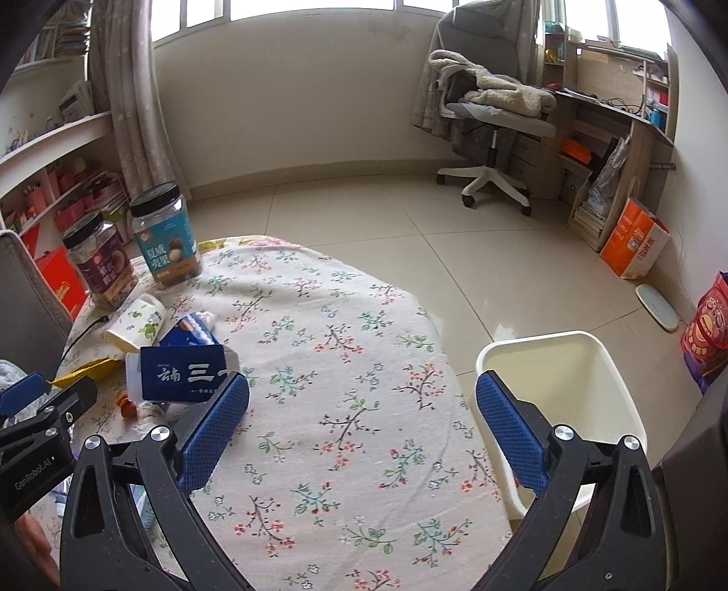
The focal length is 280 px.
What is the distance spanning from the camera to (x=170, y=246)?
0.366 m

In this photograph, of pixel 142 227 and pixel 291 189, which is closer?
pixel 142 227

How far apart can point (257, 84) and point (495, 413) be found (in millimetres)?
1633

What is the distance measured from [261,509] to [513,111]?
1.410 m

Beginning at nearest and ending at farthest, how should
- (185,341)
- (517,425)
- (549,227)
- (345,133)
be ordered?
(517,425) → (185,341) → (549,227) → (345,133)

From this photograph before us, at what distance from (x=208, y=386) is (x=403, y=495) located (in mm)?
201

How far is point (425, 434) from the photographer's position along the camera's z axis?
0.780ft

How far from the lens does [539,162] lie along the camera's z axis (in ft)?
4.240

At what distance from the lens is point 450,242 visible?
1.002 m

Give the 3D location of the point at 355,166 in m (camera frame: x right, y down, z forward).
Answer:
(-0.050, -0.767, 1.524)

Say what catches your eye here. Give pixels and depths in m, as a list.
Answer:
- cream bin (568, 386): 0.344 m
- office chair (492, 122): 0.929 m
- blue box (182, 375): 0.222 m

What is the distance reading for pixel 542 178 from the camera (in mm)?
1369

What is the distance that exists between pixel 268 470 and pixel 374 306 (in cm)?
23.7

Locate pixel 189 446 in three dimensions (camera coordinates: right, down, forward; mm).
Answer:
(-51, 44, 62)

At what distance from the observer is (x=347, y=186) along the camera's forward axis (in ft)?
4.683

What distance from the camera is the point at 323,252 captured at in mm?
966

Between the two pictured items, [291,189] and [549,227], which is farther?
[291,189]

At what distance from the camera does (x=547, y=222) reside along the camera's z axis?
119.2cm
